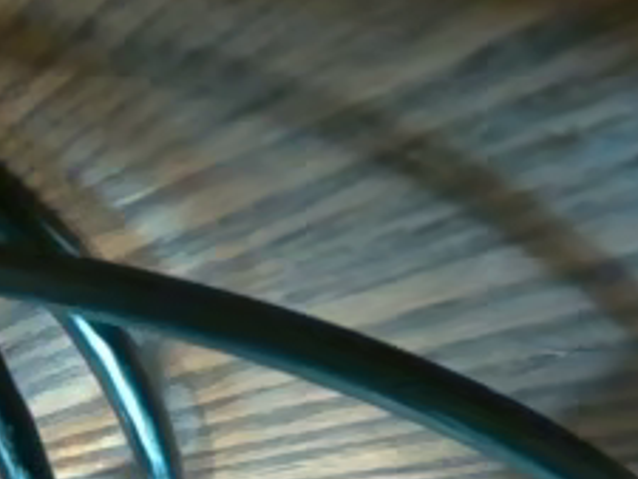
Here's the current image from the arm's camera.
camera range to pixel <94, 449> = 5 in
pixel <319, 469> depth value = 4 in
pixel <154, 168> depth estimate = 3 in
distance camera to pixel <265, 126> = 3 in
direct distance pixel <129, 1>–pixel <94, 449> = 3 in
